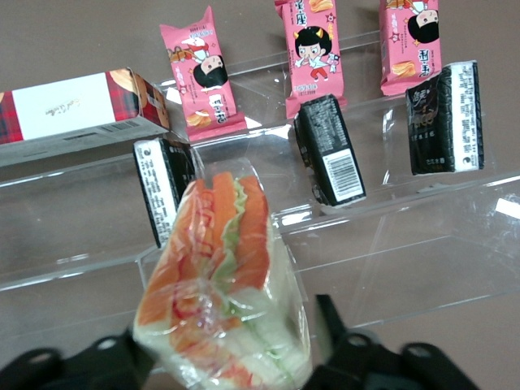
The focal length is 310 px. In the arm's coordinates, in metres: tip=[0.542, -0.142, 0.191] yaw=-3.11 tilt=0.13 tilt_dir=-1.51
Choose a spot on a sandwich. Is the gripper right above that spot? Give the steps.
Sandwich: pixel (214, 275)
Where the gripper would land: (244, 303)
Error right in the image ≈ -0.006 m
Error up in the image ≈ 0.025 m
Image right, in the arm's axes = (cos(yaw), sin(yaw)) = (cos(-3.11), sin(-3.11)) = (-1.000, -0.032)
Image up, in the arm's axes = (-sin(yaw), cos(yaw)) = (0.032, -1.000)
Move = error right × image right + error up × image up = -0.006 × (-1.000, -0.032) + 0.025 × (0.032, -1.000) = (0.007, -0.025) m
New position = tip + move = (0.542, -0.142) + (0.007, -0.025) = (0.549, -0.167) m
Distance to move = √(0.007² + (-0.025)²) = 0.026 m
Lined up (within 0.02 m)? 0.026 ≥ 0.02, so no
